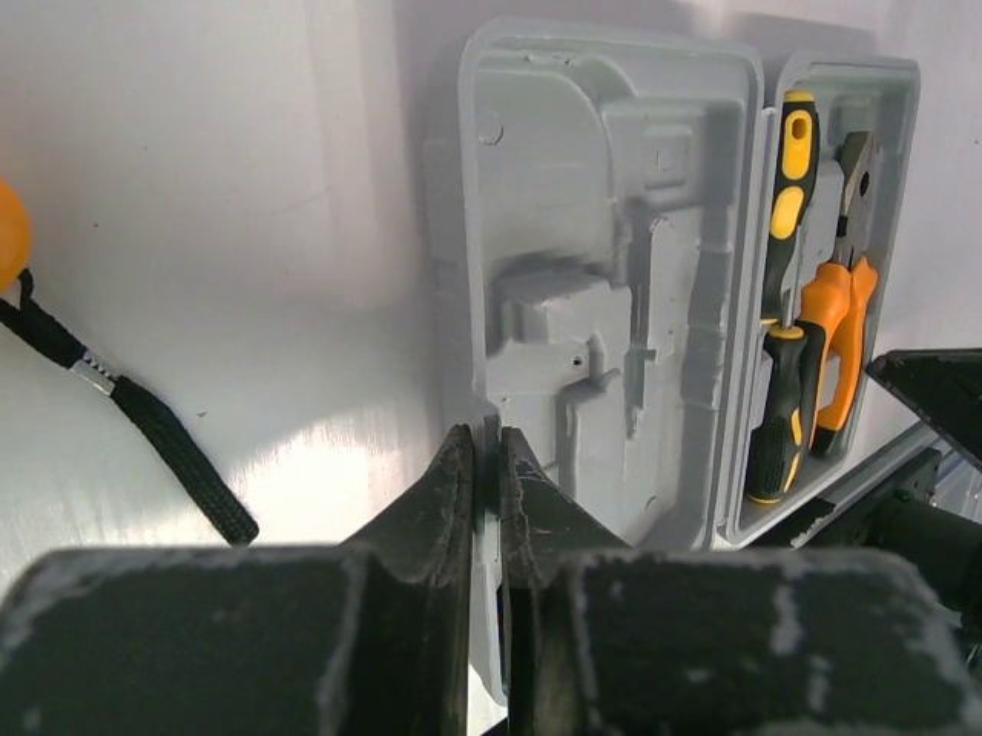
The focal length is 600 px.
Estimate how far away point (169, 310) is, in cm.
12.6
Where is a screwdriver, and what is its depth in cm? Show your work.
Position in the image: (795, 175)
Edges: (779, 316), (805, 91)
Size in the image = √((805 - 779)² + (316 - 91)²) = 226 px
True size ≈ 8.6 cm
Distance = focal length · true size / size in the image = 600 · 8.6 / 226 = 22.8 cm
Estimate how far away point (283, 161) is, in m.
0.13
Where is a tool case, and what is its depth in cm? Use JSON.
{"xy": [602, 160], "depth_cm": 18.0}
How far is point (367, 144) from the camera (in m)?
0.14
